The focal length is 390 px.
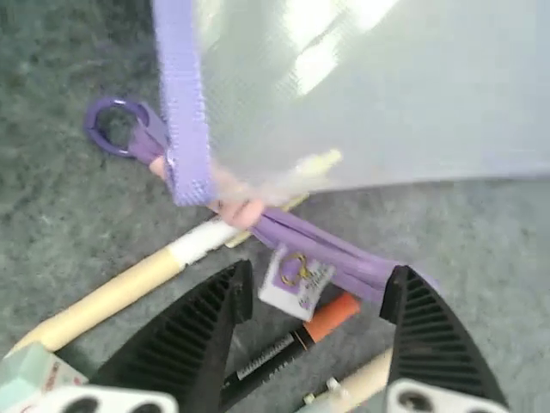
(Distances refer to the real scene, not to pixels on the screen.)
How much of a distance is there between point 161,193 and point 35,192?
1.58 inches

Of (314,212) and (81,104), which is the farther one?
(314,212)

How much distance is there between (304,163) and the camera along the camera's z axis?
160 millimetres

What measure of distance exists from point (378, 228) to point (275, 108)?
7.3 cm

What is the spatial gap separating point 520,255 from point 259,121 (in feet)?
0.54

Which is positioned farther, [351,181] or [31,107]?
[351,181]

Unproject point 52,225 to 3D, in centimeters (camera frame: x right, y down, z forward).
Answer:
(-7.9, 0.7, 13.4)

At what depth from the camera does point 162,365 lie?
0.08 meters

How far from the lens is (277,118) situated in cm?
15.4

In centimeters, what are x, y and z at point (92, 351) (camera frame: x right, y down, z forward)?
(-7.2, 5.4, 14.6)

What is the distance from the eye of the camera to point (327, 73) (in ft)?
0.52

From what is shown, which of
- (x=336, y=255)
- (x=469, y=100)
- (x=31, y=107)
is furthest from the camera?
(x=469, y=100)

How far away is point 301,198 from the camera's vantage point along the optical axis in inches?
6.32

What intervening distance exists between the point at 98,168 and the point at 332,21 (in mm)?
105

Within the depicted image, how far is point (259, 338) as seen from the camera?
16.9cm

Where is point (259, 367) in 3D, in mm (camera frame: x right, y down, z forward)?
(-10, 68, 165)

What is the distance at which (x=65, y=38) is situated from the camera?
0.12 meters

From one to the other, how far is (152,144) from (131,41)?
3.5 centimetres

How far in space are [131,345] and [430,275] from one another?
6.06 inches

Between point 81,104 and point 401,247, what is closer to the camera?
point 81,104

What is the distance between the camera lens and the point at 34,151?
0.13m

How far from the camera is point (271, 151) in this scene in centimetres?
15.5

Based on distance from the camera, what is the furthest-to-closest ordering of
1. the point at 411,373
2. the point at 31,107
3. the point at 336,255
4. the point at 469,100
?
the point at 469,100, the point at 336,255, the point at 31,107, the point at 411,373
